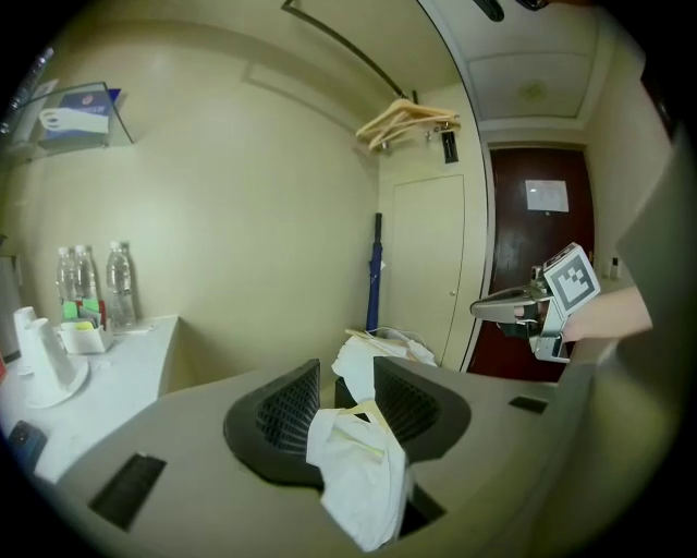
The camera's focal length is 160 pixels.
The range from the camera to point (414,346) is 27.2 inches.
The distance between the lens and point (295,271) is 23.7 inches.
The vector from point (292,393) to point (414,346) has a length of 29.8 inches.
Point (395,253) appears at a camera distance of 34.0 inches.
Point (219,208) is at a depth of 15.4 inches.
